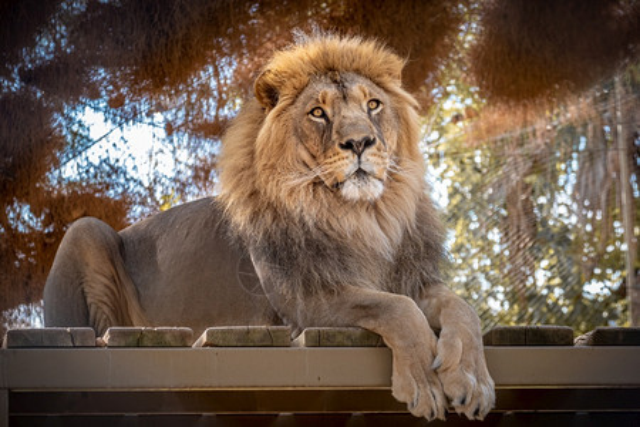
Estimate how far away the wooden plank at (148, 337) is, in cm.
466.8
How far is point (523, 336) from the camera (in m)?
4.852
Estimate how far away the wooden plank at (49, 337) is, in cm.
460.9
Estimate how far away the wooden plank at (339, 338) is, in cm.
477.7
